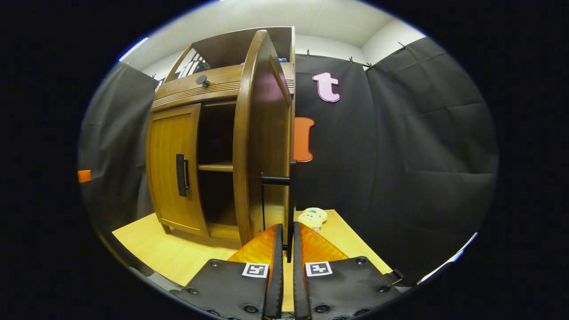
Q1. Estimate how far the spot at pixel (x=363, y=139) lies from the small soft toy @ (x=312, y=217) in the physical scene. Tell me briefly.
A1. Straight line: 677mm.

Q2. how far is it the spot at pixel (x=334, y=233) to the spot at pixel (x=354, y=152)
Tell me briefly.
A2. It's about 605mm.

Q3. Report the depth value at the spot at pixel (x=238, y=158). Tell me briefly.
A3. About 128mm from the camera.

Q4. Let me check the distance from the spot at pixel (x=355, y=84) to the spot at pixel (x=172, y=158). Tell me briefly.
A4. It's about 1259mm.

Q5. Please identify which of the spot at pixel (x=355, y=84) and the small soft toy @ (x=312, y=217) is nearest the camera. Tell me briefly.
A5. It's the small soft toy @ (x=312, y=217).

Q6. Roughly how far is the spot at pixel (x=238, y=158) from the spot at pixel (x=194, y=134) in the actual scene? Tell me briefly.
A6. They're about 339mm apart.

